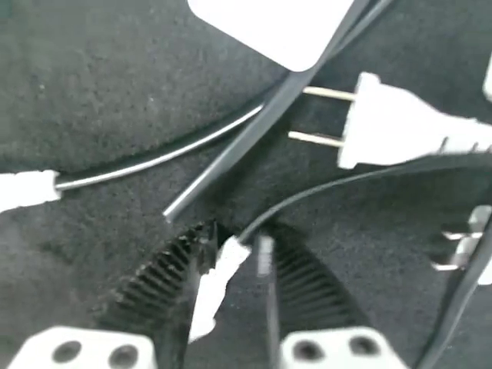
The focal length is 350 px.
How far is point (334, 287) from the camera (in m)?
0.09
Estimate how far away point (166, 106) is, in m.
0.09
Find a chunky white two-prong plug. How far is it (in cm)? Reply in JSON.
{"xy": [393, 123], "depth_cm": 9.3}
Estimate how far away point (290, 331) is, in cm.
8.1
